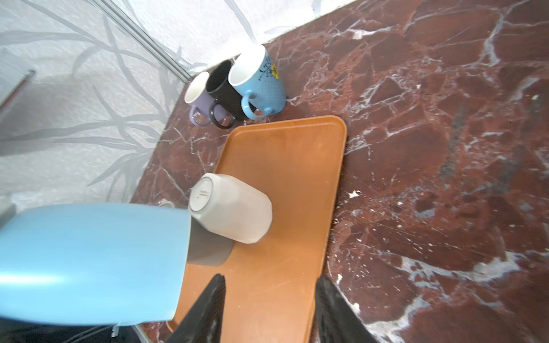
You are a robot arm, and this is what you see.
What's the horizontal offset of the white mug at [234, 211] from the tool tip in this view?
Answer:
1.5 inches to the left
Is the patterned mug at [261, 86] positioned less than 30 inches from the arm's fingertips?
Answer:
Yes
How far must you still advance to be level with the white mug at [234, 211]?
Answer:
Around 5.6 inches
